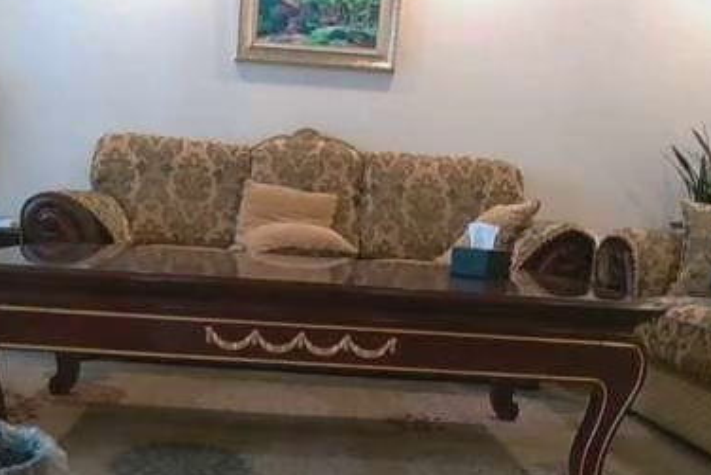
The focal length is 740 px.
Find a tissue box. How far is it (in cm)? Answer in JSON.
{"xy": [468, 262], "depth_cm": 207.9}
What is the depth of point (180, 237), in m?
3.491
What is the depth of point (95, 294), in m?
1.744
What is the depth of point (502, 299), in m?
1.734
